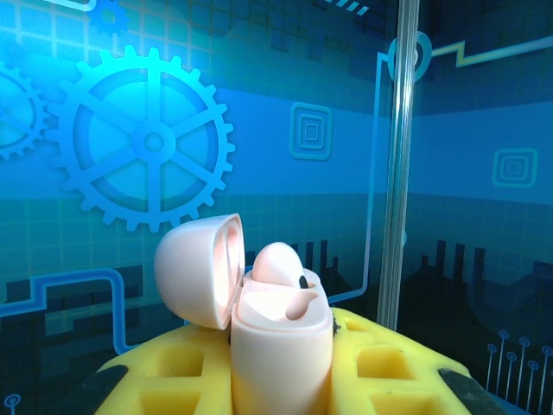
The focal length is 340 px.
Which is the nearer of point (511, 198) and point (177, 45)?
point (177, 45)

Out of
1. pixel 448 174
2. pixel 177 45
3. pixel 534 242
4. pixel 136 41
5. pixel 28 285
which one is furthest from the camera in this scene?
pixel 448 174

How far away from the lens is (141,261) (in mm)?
547

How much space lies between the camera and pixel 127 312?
0.541 meters

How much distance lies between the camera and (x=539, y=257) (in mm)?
638

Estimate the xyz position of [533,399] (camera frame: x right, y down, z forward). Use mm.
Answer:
(504, 378, 655)

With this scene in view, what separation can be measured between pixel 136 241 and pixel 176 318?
157 mm

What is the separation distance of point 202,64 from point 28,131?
28.1 cm

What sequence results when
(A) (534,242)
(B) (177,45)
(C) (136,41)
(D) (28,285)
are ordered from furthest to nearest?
(A) (534,242) → (B) (177,45) → (C) (136,41) → (D) (28,285)

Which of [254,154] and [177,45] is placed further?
[254,154]

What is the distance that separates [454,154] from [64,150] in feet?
2.512

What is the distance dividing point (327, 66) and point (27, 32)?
53.3 cm

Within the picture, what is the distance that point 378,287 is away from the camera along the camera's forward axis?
0.904 meters

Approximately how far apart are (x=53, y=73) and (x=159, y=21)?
0.178 meters

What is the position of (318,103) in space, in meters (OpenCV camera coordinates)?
(0.091, -0.224, 0.727)

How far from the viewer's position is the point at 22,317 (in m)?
0.461

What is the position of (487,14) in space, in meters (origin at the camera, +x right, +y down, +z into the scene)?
(0.441, -0.402, 0.695)

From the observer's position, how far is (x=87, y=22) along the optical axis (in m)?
0.471

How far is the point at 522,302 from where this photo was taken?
66.3 cm

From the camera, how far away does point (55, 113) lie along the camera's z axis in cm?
46.2

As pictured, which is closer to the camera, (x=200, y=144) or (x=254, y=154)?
(x=200, y=144)

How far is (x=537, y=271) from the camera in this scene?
640mm

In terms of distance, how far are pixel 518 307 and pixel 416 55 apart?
61.5 cm
